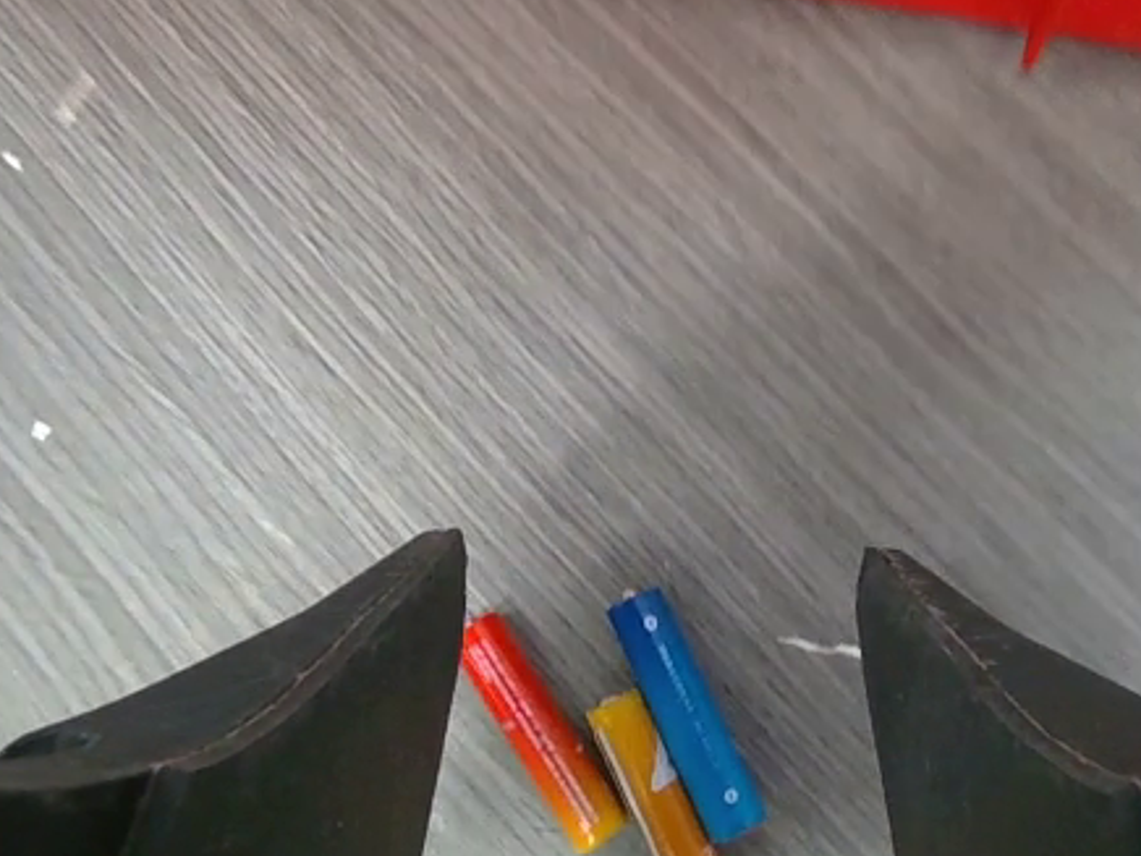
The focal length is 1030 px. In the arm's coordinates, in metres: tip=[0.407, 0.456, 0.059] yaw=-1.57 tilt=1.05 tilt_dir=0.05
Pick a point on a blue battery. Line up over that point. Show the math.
Blue battery: pixel (700, 742)
Where the gripper would land: (677, 572)
Offset right in the picture ≈ 0.005 m
Offset up in the picture ≈ -0.028 m
Picture right, in the arm's axes = (cos(yaw), sin(yaw)) = (cos(-1.57), sin(-1.57)) = (0.001, -1.000)
Picture up, in the arm's axes = (-sin(yaw), cos(yaw)) = (1.000, 0.001)
Move = offset right * picture right + offset up * picture up = 0.005 * (0.001, -1.000) + (-0.028) * (1.000, 0.001) = (-0.028, -0.005) m
Goal = tip + move = (0.407, 0.456) + (-0.028, -0.005) = (0.379, 0.451) m
Distance to move = sqrt((-0.028)^2 + (-0.005)^2) = 0.028 m
Already lined up (within 0.02 m)? 0.028 >= 0.02, so no
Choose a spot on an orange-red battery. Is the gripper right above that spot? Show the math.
Orange-red battery: pixel (624, 726)
Where the gripper would land: (677, 572)
Offset right in the picture ≈ -0.008 m
Offset up in the picture ≈ -0.025 m
Picture right, in the arm's axes = (cos(yaw), sin(yaw)) = (cos(-1.57), sin(-1.57)) = (0.001, -1.000)
Picture up, in the arm's axes = (-sin(yaw), cos(yaw)) = (1.000, 0.001)
Move = offset right * picture right + offset up * picture up = -0.008 * (0.001, -1.000) + (-0.025) * (1.000, 0.001) = (-0.025, 0.008) m
Goal = tip + move = (0.407, 0.456) + (-0.025, 0.008) = (0.382, 0.464) m
Distance to move = sqrt((-0.025)^2 + 0.008^2) = 0.026 m
Lined up (within 0.02 m)? 0.026 >= 0.02, so no
